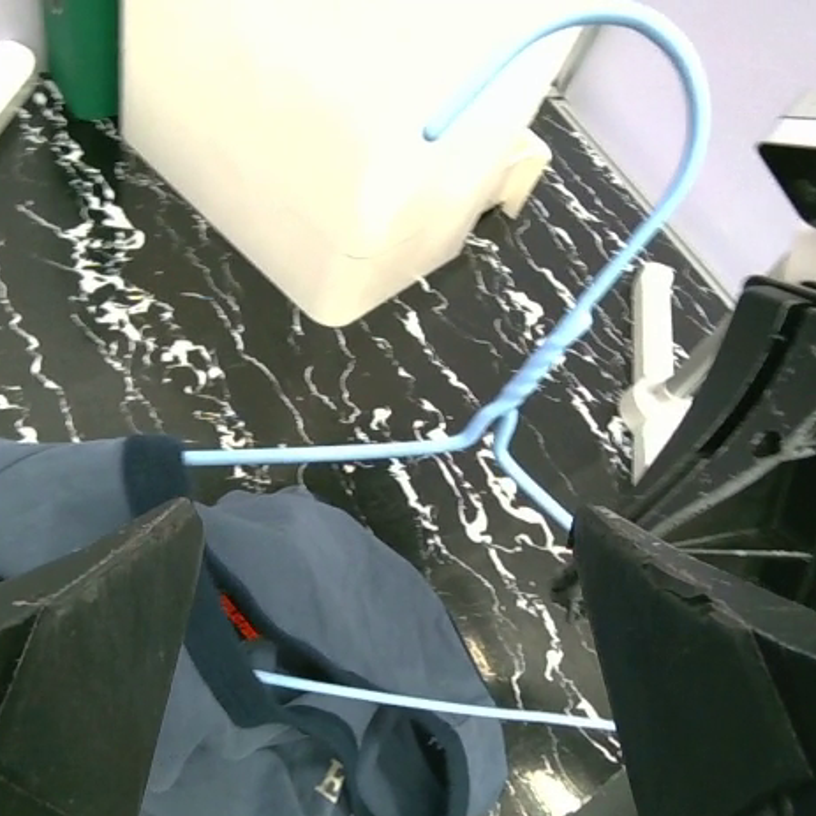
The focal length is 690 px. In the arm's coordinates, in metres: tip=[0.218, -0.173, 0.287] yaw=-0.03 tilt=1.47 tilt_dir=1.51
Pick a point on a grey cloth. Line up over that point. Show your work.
Grey cloth: pixel (258, 765)
Where the gripper would land: (230, 739)
Gap right in the image ~ 0.013 m
Gap up in the image ~ -0.017 m
Image right, in the arm's axes = (cos(yaw), sin(yaw)) = (cos(-0.03), sin(-0.03)) = (1.000, -0.030)
Image up, in the arm's axes = (-sin(yaw), cos(yaw)) = (0.030, 1.000)
Move = gap right * image right + gap up * image up = 0.013 * (1.000, -0.030) + (-0.017) * (0.030, 1.000) = (0.012, -0.017) m
Target = tip + move = (0.218, -0.173) + (0.012, -0.017) = (0.230, -0.190) m
Length of the move = sqrt(0.012**2 + (-0.017)**2) = 0.021 m
Lined up before moving (within 0.02 m)? 0.021 >= 0.02, so no
